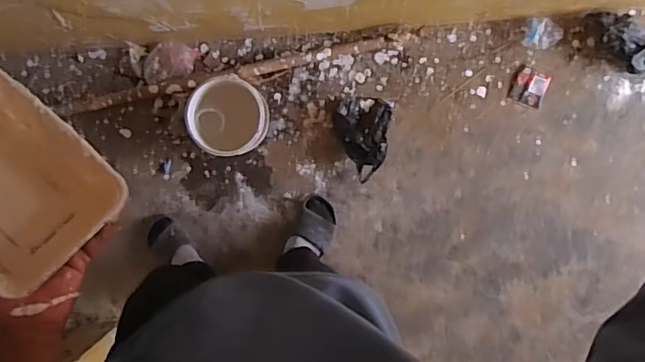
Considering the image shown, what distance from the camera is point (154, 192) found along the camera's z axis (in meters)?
1.398

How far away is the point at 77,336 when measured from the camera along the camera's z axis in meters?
1.360

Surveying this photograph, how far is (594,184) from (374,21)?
744 millimetres

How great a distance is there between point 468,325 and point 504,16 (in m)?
0.807

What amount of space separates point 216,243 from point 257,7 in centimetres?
62.6

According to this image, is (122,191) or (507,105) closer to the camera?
(122,191)

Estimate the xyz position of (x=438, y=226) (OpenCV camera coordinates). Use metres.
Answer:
(0.308, 0.120, 1.427)

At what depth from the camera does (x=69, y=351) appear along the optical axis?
1.285 m

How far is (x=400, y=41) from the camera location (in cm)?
137.2

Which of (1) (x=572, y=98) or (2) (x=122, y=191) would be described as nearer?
(2) (x=122, y=191)

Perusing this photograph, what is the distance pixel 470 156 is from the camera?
1.411 metres

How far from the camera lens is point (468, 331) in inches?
57.18

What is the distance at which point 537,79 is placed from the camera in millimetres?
1385

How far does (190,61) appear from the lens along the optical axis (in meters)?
1.355

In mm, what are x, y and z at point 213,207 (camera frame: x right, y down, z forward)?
(-287, 70, 1405)

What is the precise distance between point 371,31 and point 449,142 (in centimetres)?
35.2

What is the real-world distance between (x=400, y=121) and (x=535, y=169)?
369mm

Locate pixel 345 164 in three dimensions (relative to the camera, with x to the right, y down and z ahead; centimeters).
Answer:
(5.9, -4.4, 140.2)

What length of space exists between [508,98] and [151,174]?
951 mm

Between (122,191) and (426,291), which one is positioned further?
(426,291)

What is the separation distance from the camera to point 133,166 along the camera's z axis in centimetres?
138.3
